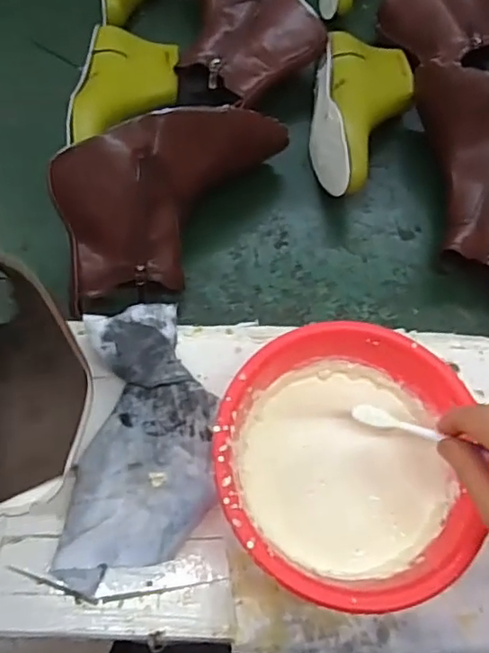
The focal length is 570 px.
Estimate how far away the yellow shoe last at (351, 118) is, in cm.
63.3
